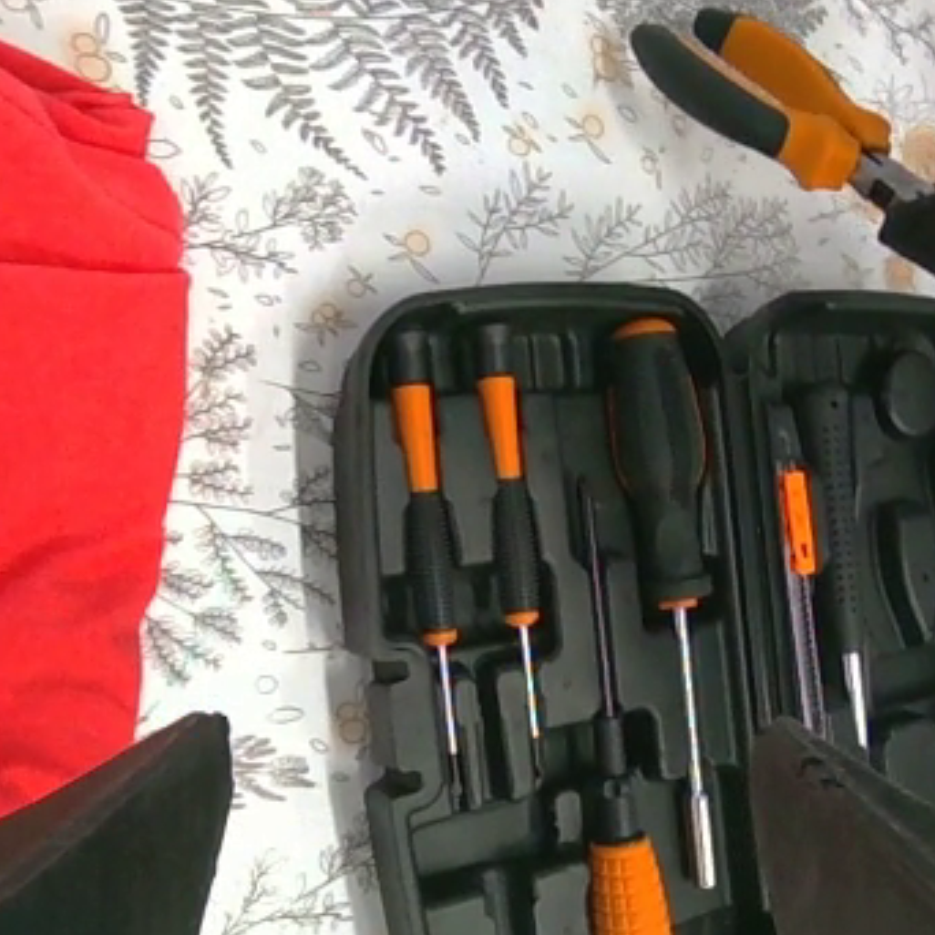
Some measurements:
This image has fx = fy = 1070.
<question>Compared with the tool case seen at [485, 873], is the orange-handled pliers seen at [739, 77] further right or left in the photo?
(1) left (2) right</question>
<answer>(2)</answer>
<question>Which vertical direction in the frame gets the tool case seen at [485, 873] over to the orange-handled pliers seen at [739, 77]?
(1) up (2) down</question>
<answer>(1)</answer>
<question>With a forward move of 1.2 inches, do the fingertips end up short of where they'd be level with the tool case seen at [485, 873]?
(1) No (2) Yes</question>
<answer>(2)</answer>
